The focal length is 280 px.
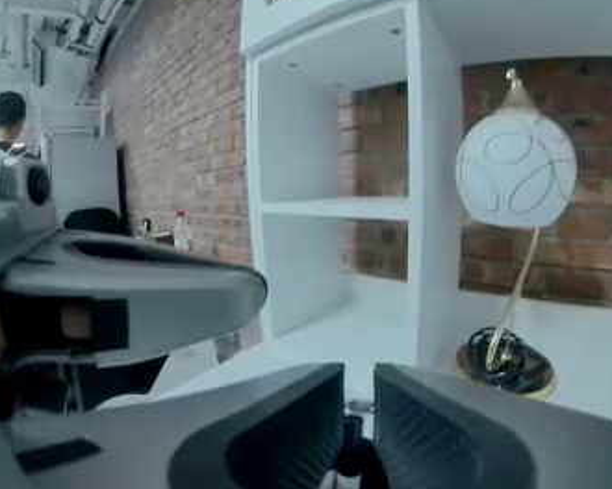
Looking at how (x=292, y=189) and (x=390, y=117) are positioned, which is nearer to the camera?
(x=292, y=189)

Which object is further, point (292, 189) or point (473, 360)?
point (292, 189)

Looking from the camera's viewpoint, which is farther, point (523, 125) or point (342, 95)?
point (342, 95)

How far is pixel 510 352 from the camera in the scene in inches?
12.01

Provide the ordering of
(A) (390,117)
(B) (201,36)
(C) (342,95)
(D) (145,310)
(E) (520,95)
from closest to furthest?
(D) (145,310) < (E) (520,95) < (A) (390,117) < (C) (342,95) < (B) (201,36)

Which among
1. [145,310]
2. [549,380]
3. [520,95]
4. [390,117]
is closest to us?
[145,310]

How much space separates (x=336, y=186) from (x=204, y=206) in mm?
814

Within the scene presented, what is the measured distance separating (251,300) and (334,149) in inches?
20.20

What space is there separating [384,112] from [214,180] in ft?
2.58

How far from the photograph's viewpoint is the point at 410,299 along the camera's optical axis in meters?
0.31

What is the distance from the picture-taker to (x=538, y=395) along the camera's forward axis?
25.7cm

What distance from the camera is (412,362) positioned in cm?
31.6

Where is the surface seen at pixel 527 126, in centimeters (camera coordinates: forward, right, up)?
(19.4, 20.1, 11.0)

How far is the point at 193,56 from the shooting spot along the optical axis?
45.01 inches

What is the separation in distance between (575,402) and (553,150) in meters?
0.34

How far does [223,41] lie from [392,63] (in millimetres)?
904

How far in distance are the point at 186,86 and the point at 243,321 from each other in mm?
1454

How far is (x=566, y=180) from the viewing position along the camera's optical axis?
187mm

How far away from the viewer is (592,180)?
32.9cm

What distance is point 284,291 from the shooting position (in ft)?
1.70

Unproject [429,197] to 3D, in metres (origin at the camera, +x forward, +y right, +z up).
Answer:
(0.291, 0.138, 0.053)

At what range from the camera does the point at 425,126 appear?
0.27m

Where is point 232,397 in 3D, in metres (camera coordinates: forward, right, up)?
(0.078, -0.022, -0.044)
